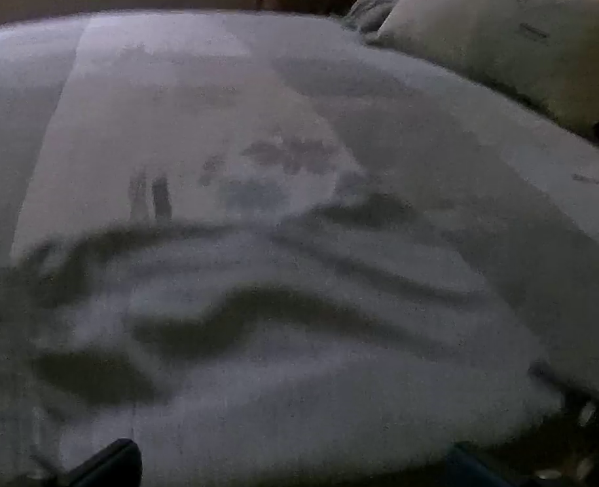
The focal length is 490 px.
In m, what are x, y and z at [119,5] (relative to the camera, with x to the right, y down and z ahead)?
(-0.875, -1.230, 2.117)

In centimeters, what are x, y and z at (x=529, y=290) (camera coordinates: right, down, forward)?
(19.3, 3.4, 37.6)

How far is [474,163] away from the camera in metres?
0.596

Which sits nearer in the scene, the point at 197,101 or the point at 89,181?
the point at 89,181

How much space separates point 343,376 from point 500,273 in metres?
0.218

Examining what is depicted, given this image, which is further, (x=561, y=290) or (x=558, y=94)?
(x=558, y=94)

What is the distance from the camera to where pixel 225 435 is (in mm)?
192

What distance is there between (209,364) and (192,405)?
1.02 inches

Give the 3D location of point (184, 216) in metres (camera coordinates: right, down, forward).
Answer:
(-0.094, -0.024, 0.395)

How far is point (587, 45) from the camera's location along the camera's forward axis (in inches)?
32.38

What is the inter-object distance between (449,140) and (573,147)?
32.6cm

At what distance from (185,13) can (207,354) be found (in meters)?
1.395

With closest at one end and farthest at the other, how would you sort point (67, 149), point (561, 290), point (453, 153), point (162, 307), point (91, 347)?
point (91, 347) < point (162, 307) < point (561, 290) < point (67, 149) < point (453, 153)

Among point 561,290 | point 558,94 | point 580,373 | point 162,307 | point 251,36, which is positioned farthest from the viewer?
point 251,36

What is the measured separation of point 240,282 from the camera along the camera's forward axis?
0.903ft

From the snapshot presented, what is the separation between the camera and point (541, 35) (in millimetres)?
886

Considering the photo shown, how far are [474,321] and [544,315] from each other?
3.32 inches

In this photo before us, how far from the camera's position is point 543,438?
0.234m

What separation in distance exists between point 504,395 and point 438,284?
0.108 meters

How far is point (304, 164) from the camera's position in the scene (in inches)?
20.03

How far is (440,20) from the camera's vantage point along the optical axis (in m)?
1.076

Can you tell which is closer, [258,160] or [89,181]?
[89,181]

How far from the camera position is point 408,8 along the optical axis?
1.158 metres
